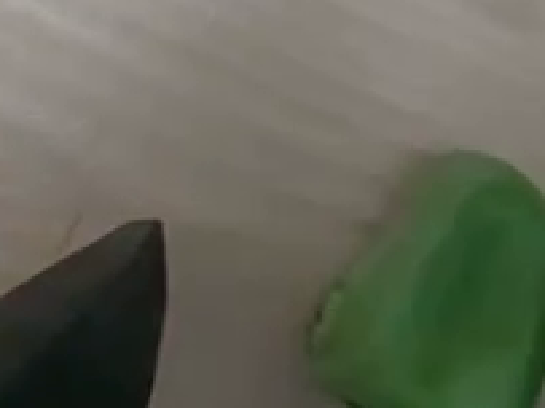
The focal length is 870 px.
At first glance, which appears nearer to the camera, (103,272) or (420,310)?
(103,272)

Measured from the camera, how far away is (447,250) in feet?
0.365

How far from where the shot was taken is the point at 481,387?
11.1cm

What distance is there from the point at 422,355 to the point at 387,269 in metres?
0.012

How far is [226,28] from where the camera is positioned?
0.116m

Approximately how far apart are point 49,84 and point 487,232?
61 millimetres

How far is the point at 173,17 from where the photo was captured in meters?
0.116

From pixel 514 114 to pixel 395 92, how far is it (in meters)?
0.017

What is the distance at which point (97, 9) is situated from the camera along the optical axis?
0.377 ft

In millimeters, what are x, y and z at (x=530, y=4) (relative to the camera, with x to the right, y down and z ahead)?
(36, -28, 117)

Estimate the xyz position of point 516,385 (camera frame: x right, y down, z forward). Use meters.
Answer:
(0.031, 0.023, 0.112)

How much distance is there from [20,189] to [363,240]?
0.047m

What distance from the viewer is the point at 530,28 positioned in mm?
118

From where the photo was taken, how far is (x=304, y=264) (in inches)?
4.83

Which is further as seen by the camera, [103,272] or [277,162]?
[277,162]

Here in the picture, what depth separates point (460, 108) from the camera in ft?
0.392

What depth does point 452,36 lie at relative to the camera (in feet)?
0.385

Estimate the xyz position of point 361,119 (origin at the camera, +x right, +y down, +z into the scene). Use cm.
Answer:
(1.2, -1.2, 11.9)

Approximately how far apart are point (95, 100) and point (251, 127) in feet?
0.069

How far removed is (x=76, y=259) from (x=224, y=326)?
0.112 feet
